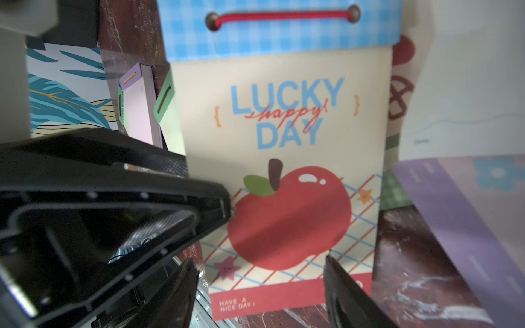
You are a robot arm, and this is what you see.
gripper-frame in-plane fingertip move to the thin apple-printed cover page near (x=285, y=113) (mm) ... right 11 / up 70
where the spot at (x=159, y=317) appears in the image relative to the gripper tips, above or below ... below
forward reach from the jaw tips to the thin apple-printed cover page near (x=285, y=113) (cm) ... 1.5
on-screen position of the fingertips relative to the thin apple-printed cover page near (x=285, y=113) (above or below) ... below
